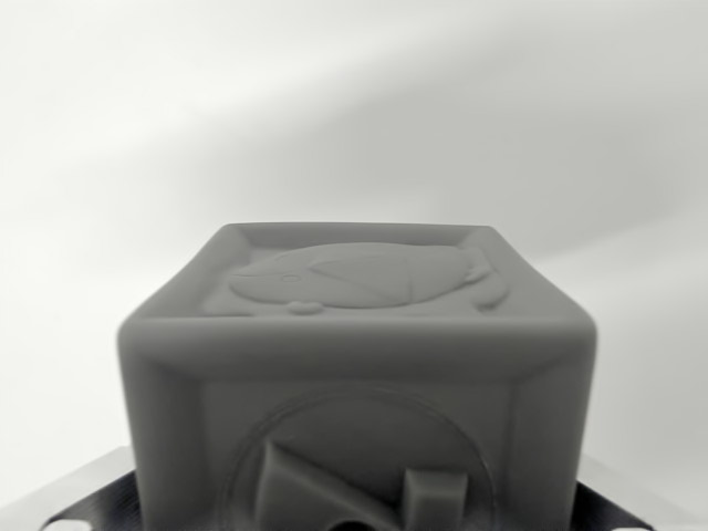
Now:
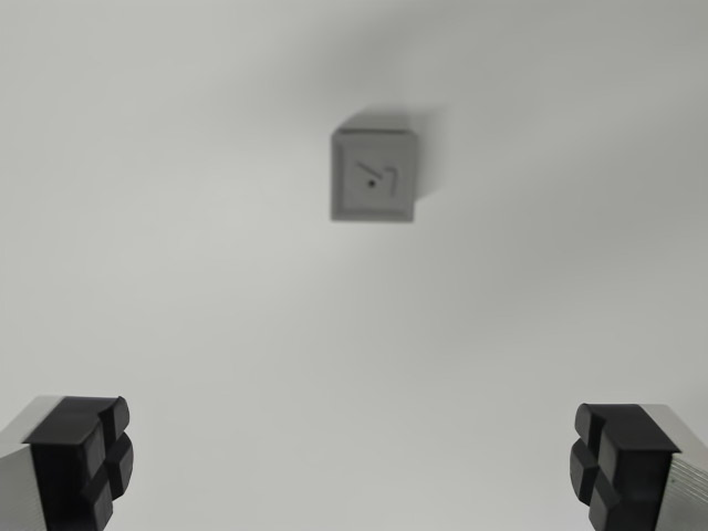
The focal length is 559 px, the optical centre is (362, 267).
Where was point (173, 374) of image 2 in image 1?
out of view
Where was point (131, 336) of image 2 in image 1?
out of view
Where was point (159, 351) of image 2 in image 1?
out of view
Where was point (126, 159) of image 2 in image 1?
out of view
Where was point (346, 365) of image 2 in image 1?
out of view
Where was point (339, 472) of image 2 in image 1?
out of view
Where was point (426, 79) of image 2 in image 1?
[336, 119]
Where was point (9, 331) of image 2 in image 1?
out of view
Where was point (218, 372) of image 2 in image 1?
out of view
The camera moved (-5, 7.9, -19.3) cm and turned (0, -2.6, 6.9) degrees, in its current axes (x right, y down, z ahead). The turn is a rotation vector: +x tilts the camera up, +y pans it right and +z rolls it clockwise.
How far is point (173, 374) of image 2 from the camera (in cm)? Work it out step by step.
In image 1: out of view, so can't triangulate
Depth by eye ≈ 45.6 cm
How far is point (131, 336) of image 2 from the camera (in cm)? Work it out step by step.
In image 1: out of view, so can't triangulate
Depth by eye ≈ 44.6 cm
